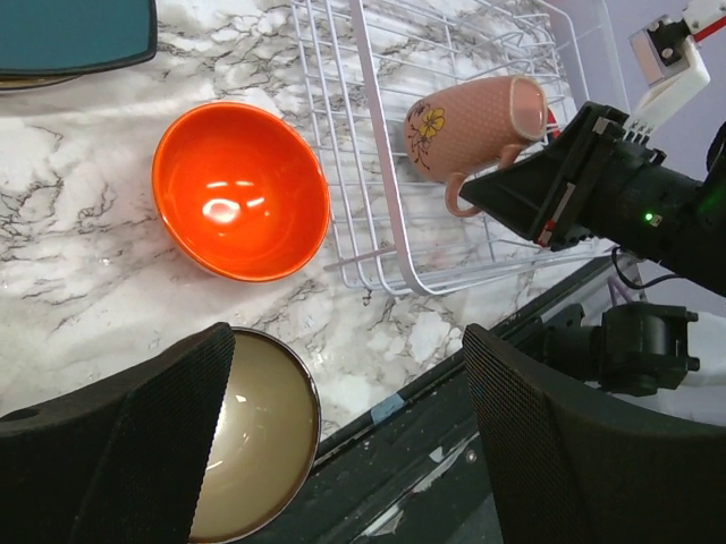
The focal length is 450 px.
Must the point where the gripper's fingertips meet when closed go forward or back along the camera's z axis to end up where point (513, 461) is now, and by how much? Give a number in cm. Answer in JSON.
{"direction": "back", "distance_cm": 4.9}

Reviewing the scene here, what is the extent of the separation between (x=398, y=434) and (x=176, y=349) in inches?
11.71

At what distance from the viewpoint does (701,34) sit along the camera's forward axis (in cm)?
25.8

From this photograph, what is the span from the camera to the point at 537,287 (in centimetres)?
54.7

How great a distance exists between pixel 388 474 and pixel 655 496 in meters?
0.343

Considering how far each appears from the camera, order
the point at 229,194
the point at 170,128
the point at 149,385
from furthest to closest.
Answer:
1. the point at 229,194
2. the point at 170,128
3. the point at 149,385

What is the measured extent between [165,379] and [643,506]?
0.093 meters

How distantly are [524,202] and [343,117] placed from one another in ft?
0.584

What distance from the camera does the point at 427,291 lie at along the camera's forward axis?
262 mm

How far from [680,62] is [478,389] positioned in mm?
260

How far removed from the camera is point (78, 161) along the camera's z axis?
0.264 meters

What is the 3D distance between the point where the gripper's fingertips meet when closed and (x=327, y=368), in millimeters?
207

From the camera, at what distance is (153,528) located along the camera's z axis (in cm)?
9.6

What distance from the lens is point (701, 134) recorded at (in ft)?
2.006

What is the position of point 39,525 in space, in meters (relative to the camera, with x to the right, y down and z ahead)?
(-0.049, 0.037, 0.066)

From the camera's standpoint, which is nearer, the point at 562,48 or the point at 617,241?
the point at 617,241

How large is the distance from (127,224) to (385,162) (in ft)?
0.540

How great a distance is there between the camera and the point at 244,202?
296mm

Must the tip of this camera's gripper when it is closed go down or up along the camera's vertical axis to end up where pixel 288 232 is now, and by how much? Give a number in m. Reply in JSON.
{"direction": "up", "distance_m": 0.049}

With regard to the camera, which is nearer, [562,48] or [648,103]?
[648,103]

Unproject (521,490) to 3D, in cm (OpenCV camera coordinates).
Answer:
(3.4, 4.6, 9.5)

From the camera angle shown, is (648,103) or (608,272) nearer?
(648,103)

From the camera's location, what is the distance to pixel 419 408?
1.318 ft

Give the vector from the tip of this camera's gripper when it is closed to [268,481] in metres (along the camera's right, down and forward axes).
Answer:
(-0.051, 0.101, 0.111)

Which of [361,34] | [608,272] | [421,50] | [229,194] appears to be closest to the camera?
[361,34]

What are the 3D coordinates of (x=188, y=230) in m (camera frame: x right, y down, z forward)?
(-0.107, -0.028, 0.268)

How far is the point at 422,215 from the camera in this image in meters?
0.441
